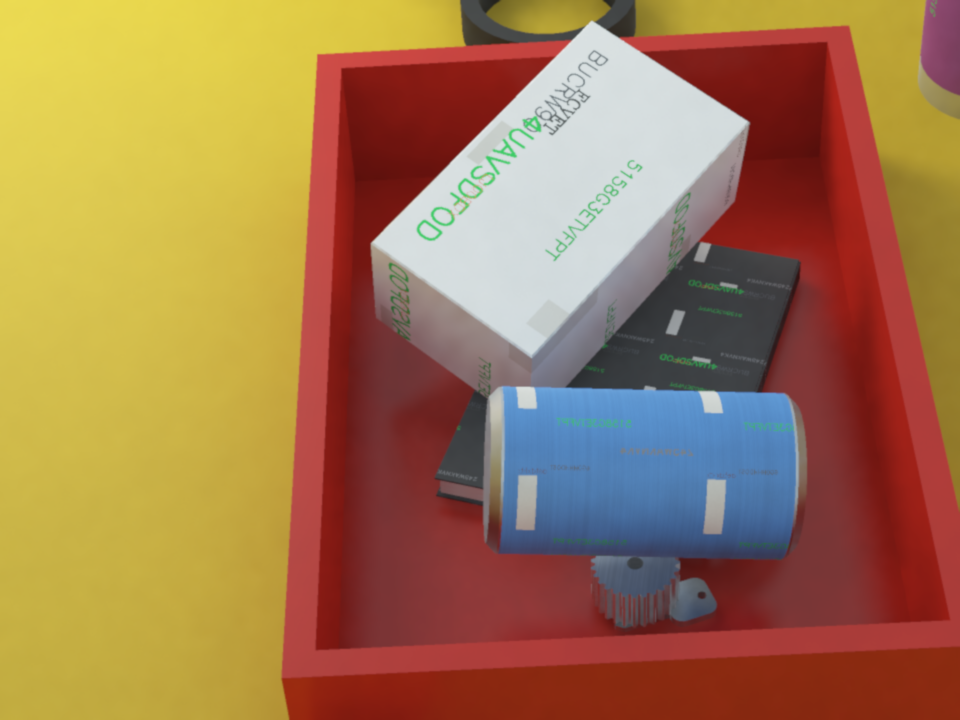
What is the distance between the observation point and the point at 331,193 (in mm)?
1016

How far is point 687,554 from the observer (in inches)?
34.36

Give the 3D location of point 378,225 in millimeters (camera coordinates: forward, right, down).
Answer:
(1108, -50, -67)

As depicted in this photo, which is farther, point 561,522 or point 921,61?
point 921,61

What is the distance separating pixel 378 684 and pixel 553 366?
19.4cm

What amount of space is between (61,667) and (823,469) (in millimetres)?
338

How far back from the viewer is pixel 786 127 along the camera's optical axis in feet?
3.65

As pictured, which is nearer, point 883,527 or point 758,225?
point 883,527

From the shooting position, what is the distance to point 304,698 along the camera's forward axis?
83.0 centimetres

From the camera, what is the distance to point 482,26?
1.19 m

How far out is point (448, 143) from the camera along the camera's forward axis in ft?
3.67

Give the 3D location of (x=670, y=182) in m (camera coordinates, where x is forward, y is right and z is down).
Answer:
(0.973, 0.083, -0.078)

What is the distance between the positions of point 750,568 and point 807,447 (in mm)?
75

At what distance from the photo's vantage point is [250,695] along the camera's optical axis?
2.985 ft

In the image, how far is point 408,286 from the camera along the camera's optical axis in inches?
37.94

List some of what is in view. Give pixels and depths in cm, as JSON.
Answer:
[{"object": "box", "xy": [558, 218], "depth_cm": 96.4}, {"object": "gear", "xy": [635, 587], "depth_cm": 90.6}]

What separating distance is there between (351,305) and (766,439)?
0.28m
